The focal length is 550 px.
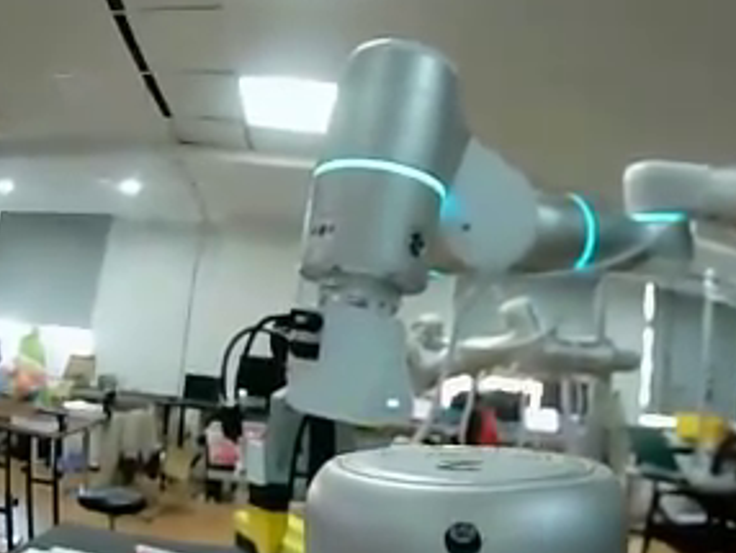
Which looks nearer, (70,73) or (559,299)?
(70,73)

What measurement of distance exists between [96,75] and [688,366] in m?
5.225

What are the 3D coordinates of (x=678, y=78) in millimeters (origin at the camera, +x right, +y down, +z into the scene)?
(1509, -1096, 2355)

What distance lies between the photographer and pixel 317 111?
336.5 cm

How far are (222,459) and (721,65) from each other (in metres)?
2.701

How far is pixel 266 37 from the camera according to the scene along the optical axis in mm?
2627

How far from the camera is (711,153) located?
2927 millimetres

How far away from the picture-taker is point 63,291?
4582 mm

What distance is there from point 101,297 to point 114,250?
1.443 ft

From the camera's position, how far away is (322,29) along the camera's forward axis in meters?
2.555

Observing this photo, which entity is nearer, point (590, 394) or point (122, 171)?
point (590, 394)

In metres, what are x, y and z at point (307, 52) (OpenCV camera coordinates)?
(-0.361, -1.204, 2.755)

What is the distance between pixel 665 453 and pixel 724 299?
3.091 metres

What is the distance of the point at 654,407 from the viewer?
429.6 cm

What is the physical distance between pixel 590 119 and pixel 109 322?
424.2cm

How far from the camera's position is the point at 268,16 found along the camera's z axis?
245.6 centimetres

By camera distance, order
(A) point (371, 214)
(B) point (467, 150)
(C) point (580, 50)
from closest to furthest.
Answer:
(A) point (371, 214) → (B) point (467, 150) → (C) point (580, 50)

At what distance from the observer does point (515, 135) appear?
333.9 centimetres

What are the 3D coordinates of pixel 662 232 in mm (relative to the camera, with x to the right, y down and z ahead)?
(386, -71, 652)

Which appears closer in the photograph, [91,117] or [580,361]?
[580,361]

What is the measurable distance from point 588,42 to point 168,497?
391.9 centimetres

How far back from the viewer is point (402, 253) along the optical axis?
1.211 feet

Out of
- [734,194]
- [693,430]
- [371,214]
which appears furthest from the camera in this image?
[693,430]
